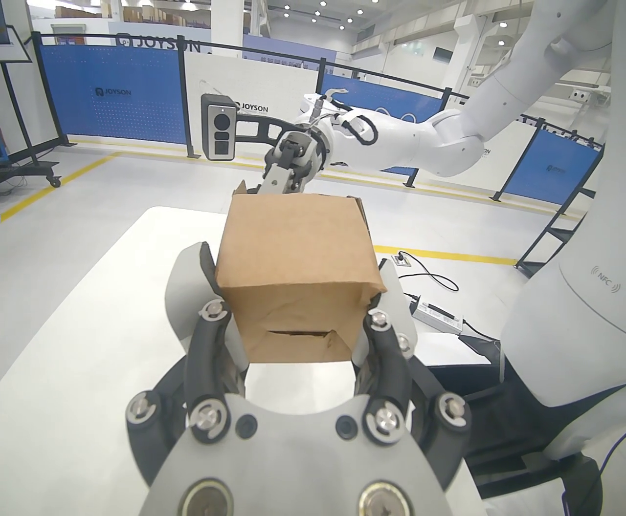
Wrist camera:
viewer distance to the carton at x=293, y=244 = 11 centimeters
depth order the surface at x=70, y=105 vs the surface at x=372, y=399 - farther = The surface at x=70, y=105
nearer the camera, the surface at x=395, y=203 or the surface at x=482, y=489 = The surface at x=482, y=489
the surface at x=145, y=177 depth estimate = 218 centimeters
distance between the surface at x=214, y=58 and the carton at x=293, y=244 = 303 centimeters
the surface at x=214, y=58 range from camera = 221 centimeters
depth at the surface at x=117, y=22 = 289 centimeters
